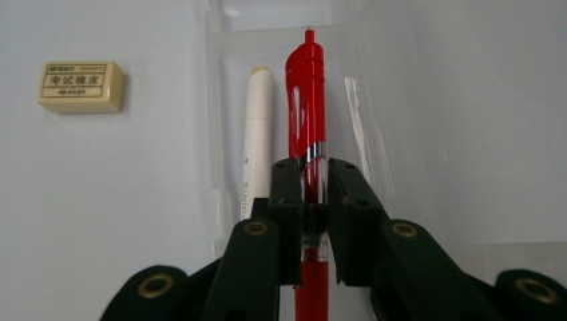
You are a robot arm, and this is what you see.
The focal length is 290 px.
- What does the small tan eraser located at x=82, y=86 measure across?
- I'd put it at 24 millimeters.
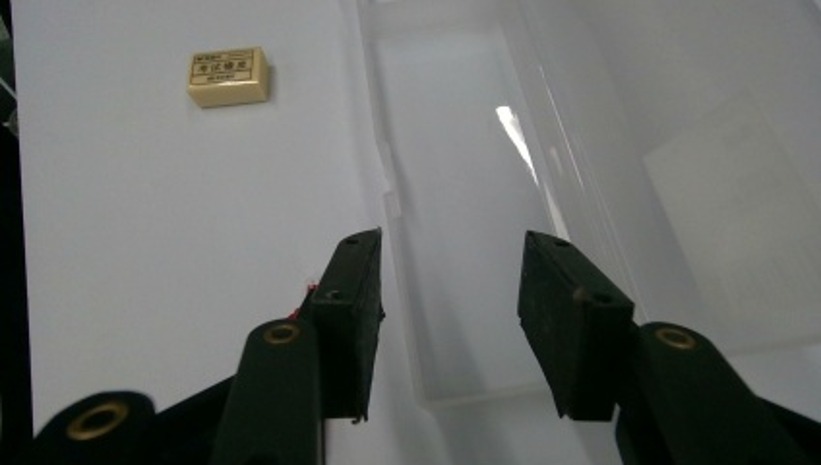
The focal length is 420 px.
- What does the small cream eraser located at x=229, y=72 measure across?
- I'd put it at 24 millimeters.
